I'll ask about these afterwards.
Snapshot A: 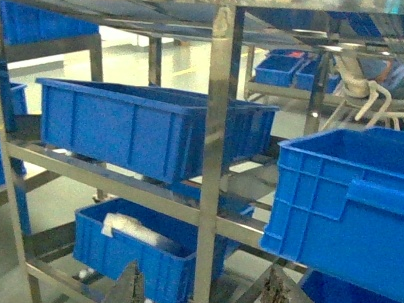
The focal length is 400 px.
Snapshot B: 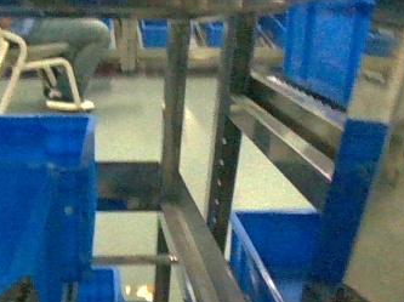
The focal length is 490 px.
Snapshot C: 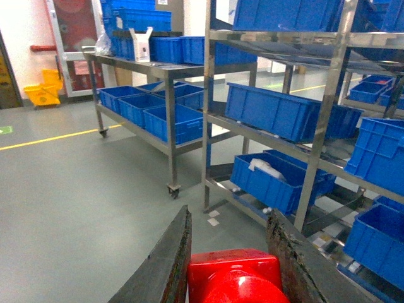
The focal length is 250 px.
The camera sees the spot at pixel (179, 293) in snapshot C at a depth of 8.1 centimeters.
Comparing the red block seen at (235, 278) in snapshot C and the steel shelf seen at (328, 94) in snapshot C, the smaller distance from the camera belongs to the red block.
